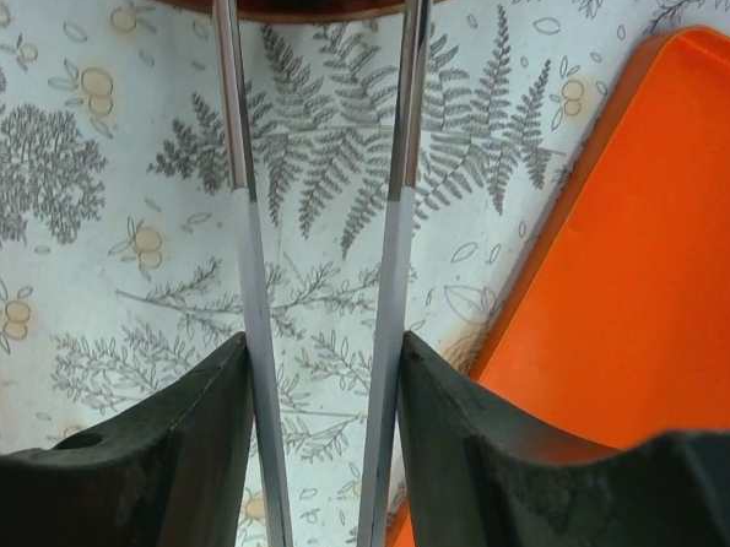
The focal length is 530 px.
quick q: the spot at x=296, y=503 farther from cam than the spot at x=123, y=11? Write 1 for yes and 0 for no.
=> 1
What's the depth of the spot at x=133, y=136 in this frame in centimetres? Just the number.
=> 19.2
What distance is the spot at x=66, y=308 from the camera at in centimetres? Just the number.
=> 20.5
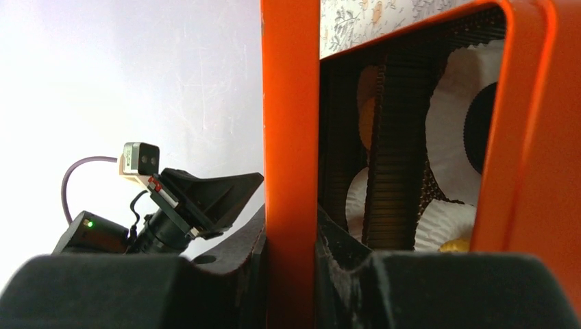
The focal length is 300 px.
quick q: the spot at x=271, y=221 farther from cam than the spot at x=27, y=65? Write 1 for yes and 0 for no.
=> 0
What's the depth of the spot at x=192, y=22 in this frame in centimetres? Just the number.
=> 64.7
What distance is the spot at x=229, y=99 from the camera at in centimetres? Just the number.
=> 69.5
